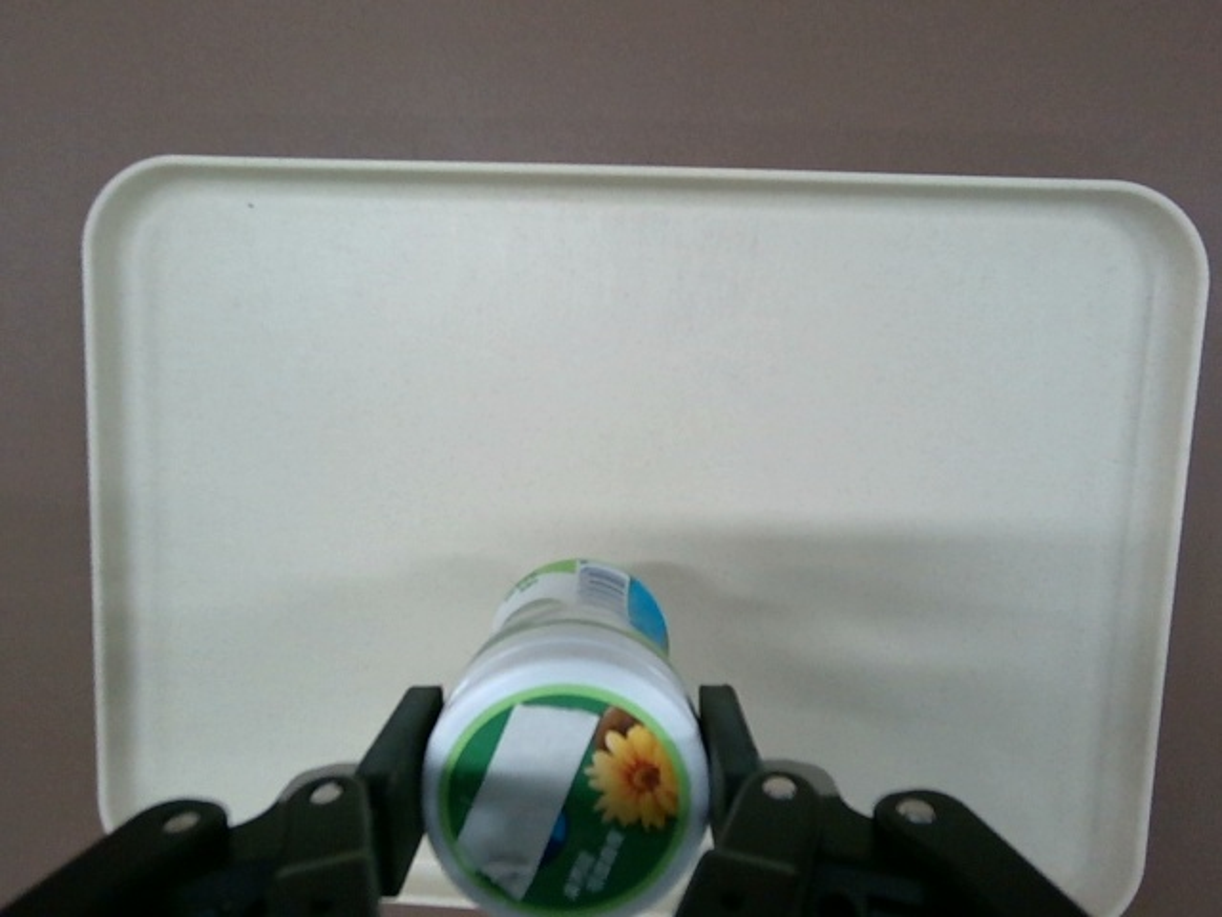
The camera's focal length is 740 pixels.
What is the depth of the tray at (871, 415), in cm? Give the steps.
Physical span ≈ 39.2 cm
Edges: (90, 456), (1176, 553)
Span in pixels = sqrt((1176 - 90)^2 + (553 - 456)^2) = 1090 px
Distance from the camera = focal length * physical span / span in pixels = 740 * 39.2 / 1090 = 26.6 cm
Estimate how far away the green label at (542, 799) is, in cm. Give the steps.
Physical span ≈ 4.4 cm
Edges: (442, 799), (688, 799)
Span in pixels = 688 - 442 = 246 px
Distance from the camera = focal length * physical span / span in pixels = 740 * 4.4 / 246 = 13.2 cm
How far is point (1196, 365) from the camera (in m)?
0.250
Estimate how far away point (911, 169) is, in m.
0.255
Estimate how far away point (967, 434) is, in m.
0.260
